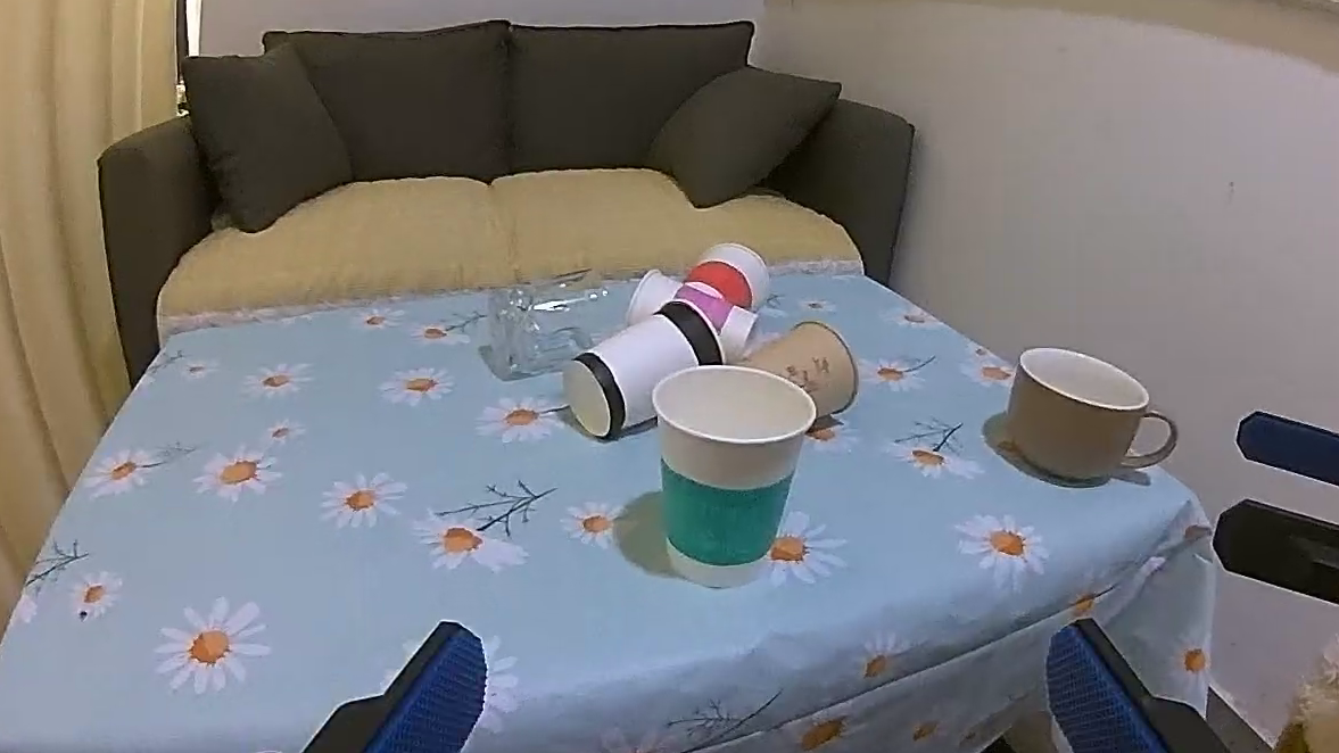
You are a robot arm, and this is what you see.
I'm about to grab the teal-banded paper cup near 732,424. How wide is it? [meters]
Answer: Approximately 0.062 meters.
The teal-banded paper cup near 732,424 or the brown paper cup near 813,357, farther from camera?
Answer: That would be the brown paper cup.
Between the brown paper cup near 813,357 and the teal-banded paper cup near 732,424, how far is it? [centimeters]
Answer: Estimated: 16.0 centimeters.
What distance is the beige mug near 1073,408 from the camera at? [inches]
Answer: Roughly 17.3 inches.
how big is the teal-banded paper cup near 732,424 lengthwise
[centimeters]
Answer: 10.8 centimeters.
